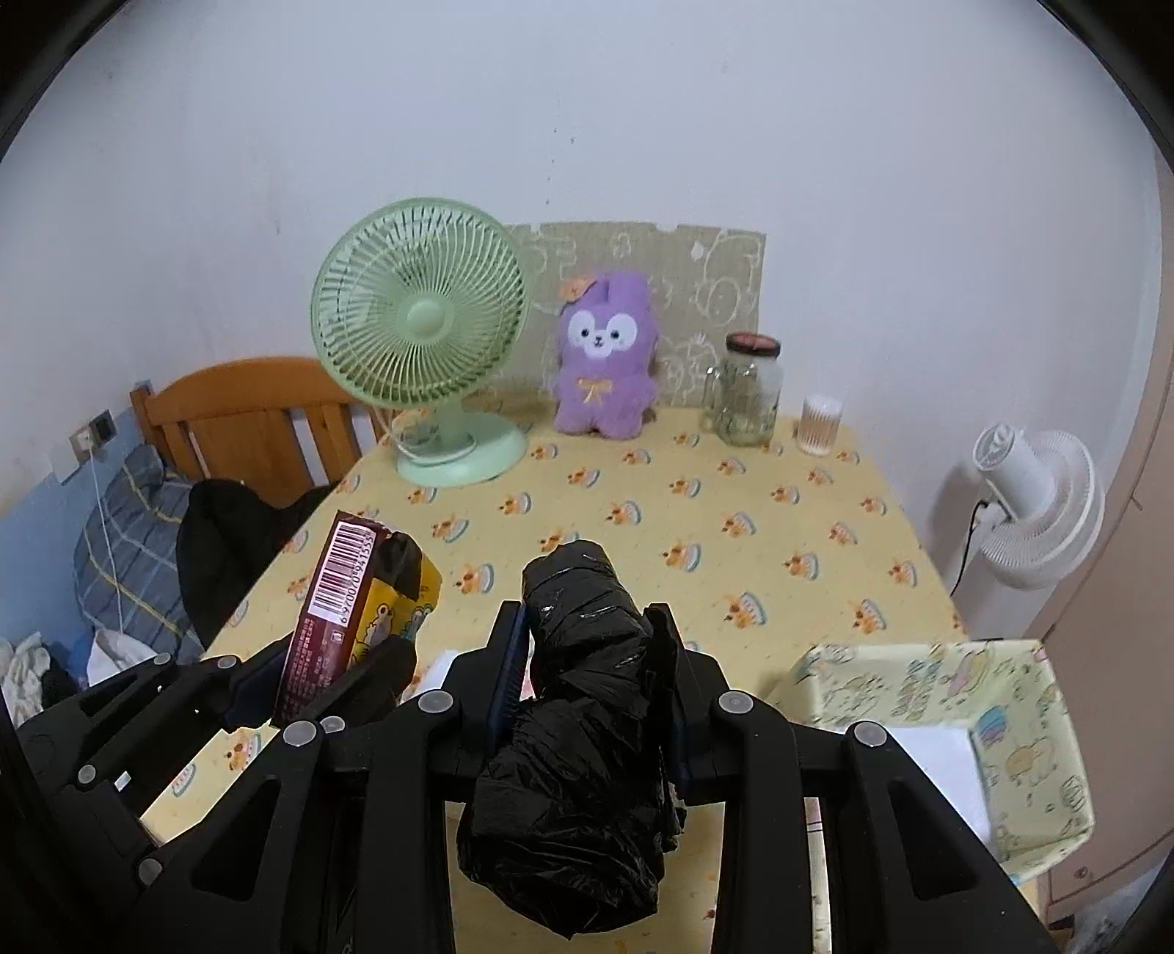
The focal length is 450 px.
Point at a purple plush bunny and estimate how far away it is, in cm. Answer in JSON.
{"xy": [605, 389], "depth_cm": 55.8}
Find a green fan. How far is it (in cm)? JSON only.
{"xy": [422, 299], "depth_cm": 35.2}
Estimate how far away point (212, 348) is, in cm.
68.9
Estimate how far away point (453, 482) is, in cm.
51.5
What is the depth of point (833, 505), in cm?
46.0
